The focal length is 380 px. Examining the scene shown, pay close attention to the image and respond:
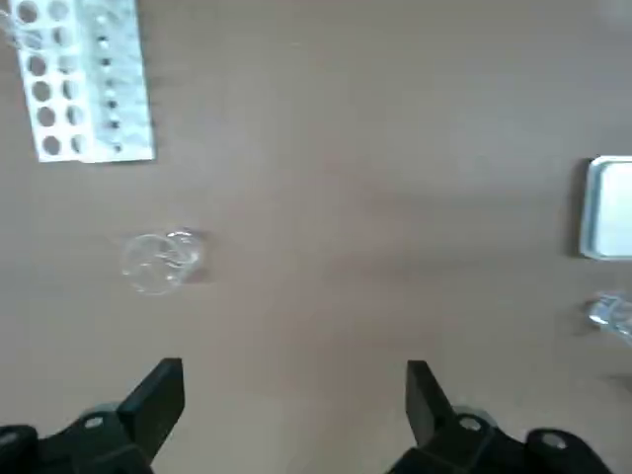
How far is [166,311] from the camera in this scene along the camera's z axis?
591 mm

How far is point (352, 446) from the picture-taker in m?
0.636

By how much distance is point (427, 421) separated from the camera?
11.0 centimetres

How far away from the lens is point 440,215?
573 millimetres

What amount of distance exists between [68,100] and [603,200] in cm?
71.3

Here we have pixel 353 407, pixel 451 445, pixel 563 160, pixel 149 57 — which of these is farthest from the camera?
pixel 353 407

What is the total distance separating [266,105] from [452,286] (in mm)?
389

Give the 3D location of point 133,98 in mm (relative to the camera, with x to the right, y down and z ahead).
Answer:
(-257, -202, 531)

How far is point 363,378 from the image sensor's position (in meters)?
0.616

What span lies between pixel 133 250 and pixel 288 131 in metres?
0.292

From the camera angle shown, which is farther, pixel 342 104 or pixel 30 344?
pixel 30 344

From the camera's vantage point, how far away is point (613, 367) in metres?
0.620

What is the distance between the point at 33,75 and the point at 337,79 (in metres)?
0.372

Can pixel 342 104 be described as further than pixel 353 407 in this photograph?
No

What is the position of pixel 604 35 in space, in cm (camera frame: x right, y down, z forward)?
(40.2, -29.1, 53.4)

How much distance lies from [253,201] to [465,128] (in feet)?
1.071

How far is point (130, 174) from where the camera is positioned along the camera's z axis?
0.555 meters

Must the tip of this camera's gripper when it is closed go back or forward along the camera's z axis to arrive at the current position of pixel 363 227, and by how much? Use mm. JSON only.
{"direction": "forward", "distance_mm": 418}

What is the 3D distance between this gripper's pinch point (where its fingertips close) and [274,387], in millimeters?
499

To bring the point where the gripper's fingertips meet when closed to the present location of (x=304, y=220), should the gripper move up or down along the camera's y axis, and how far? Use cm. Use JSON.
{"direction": "up", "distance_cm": 8.3}

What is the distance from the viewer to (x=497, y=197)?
570mm

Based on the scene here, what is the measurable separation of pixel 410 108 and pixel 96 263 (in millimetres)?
519

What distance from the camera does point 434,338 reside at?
606mm

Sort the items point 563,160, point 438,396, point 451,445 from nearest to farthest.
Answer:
point 451,445, point 438,396, point 563,160

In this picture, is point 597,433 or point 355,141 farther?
point 597,433

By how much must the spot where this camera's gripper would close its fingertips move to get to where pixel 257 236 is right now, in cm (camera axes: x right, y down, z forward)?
(-8.2, -6.0, 41.8)

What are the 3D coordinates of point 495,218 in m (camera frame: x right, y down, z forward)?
(0.268, -0.036, 0.575)
